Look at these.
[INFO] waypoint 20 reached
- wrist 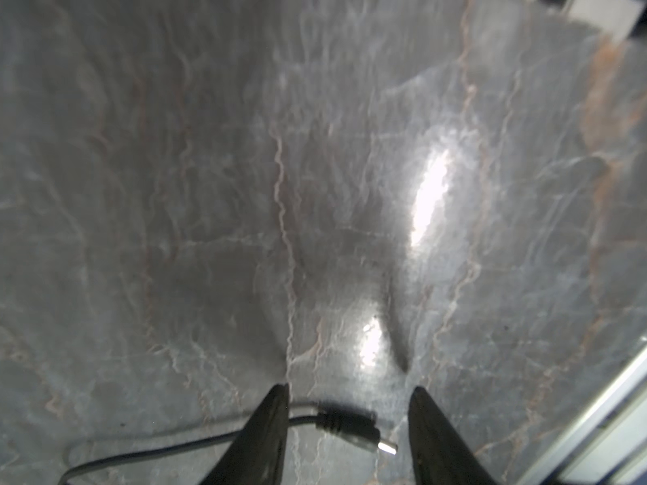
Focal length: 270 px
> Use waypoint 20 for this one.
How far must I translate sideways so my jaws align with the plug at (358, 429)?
0.5 centimeters right
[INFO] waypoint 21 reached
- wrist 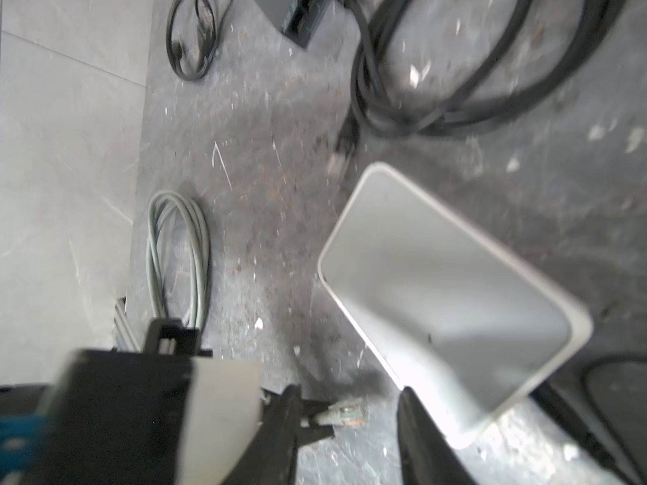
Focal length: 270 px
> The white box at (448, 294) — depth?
10.7 centimeters
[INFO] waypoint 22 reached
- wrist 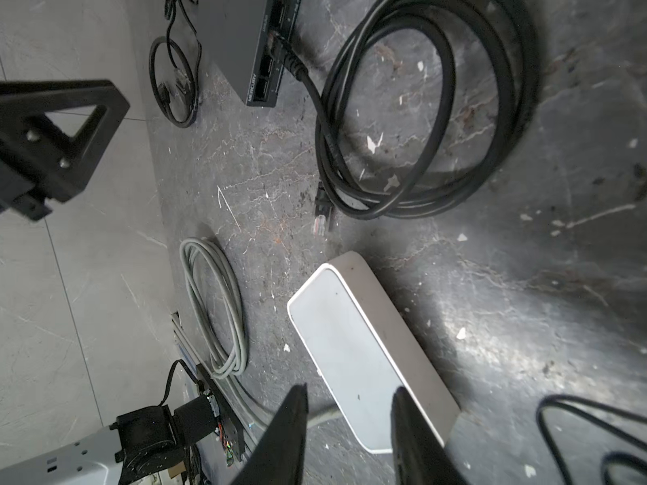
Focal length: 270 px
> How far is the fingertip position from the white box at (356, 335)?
5.8 centimeters
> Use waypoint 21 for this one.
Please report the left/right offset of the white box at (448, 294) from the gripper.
4.0 centimeters right
